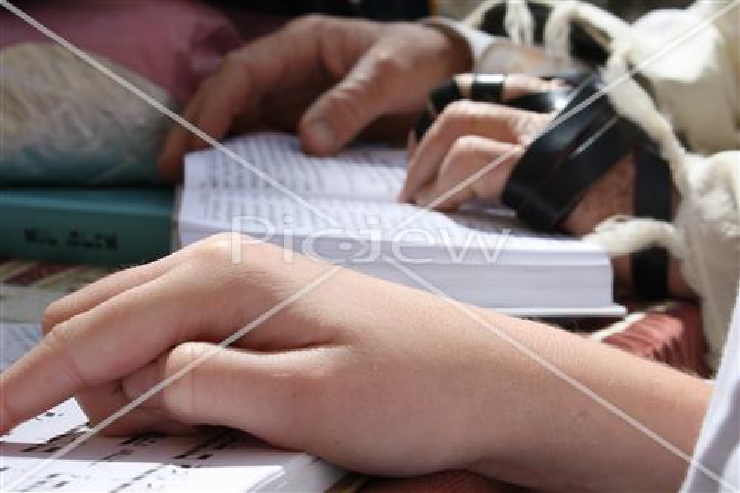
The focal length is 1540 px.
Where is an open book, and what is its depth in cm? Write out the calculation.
Pixel: (387, 227)
Edges: (187, 169), (622, 311)
Size in the image = sqrt((622 - 187)^2 + (311 - 169)^2) = 458 px
Actual size ≈ 24.0 cm
Distance = focal length * actual size / size in the image = 1540 * 24.0 / 458 = 80.7 cm
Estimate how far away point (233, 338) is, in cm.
60.4
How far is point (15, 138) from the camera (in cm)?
97.9
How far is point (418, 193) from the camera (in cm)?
92.2
